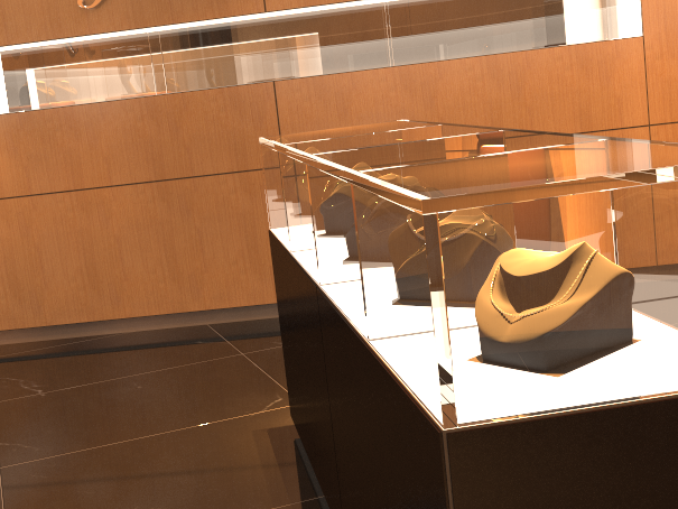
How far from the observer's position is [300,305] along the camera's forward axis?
10.7ft

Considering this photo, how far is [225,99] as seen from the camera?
5.89m

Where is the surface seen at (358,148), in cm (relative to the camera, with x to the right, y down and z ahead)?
(5, -30, 277)

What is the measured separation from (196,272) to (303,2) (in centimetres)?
175

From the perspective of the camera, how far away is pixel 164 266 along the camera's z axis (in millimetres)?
6073

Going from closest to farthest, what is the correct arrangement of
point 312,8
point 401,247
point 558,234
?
point 558,234 < point 401,247 < point 312,8

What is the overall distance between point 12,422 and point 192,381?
90 centimetres

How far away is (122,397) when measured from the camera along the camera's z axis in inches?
191

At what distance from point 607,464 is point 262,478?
2200 millimetres

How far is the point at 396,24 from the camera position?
582 centimetres

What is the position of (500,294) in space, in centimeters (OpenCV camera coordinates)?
(25, 6, 160)

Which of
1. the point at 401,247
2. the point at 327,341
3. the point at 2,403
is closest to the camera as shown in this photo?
the point at 401,247

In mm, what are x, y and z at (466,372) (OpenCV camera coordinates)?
(202, 188, 1613)

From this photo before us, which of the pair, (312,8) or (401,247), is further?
(312,8)

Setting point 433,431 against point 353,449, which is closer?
point 433,431

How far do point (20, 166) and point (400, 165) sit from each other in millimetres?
4365

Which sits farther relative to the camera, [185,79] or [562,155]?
[185,79]

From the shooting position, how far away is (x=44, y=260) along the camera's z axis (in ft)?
19.9

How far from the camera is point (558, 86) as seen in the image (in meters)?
5.88

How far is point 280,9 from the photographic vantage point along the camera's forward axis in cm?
580

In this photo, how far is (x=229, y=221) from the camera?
602 centimetres

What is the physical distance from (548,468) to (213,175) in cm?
454

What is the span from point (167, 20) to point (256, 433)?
2.78 m
